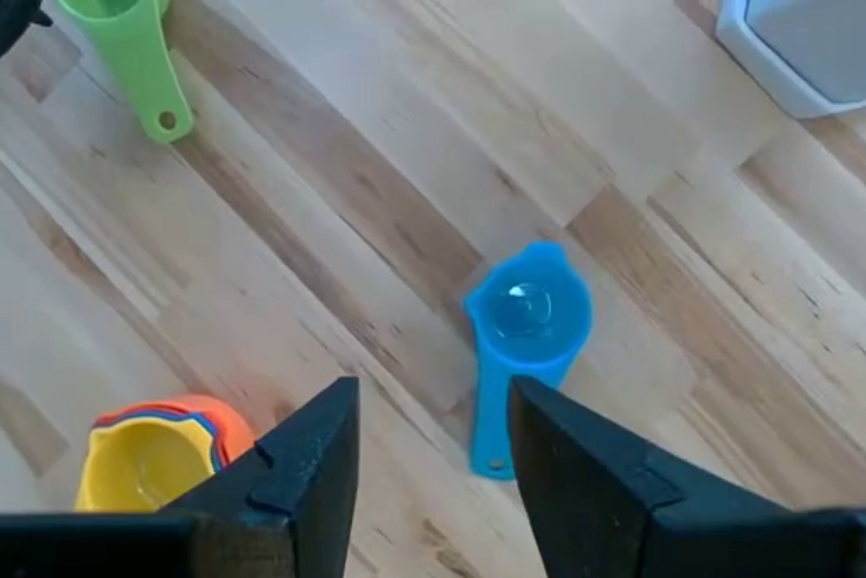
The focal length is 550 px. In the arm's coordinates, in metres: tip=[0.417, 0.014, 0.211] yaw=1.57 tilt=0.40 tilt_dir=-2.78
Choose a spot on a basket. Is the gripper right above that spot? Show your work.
Basket: pixel (823, 49)
Going straight down, the gripper lands at: (460, 340)
Error right in the picture ≈ 0.172 m
Error up in the picture ≈ 0.141 m
Picture right, in the arm's axes = (cos(yaw), sin(yaw)) = (cos(1.57), sin(1.57)) = (0.001, 1.000)
Picture up, in the arm's axes = (-sin(yaw), cos(yaw)) = (-1.000, 0.001)
Move = error right * picture right + error up * picture up = 0.172 * (0.001, 1.000) + 0.141 * (-1.000, 0.001) = (-0.141, 0.172) m
Goal = tip + move = (0.417, 0.014) + (-0.141, 0.172) = (0.276, 0.186) m
Length of the move = sqrt((-0.141)^2 + 0.172^2) = 0.222 m
Lined up (within 0.02 m)? 0.222 >= 0.02, so no
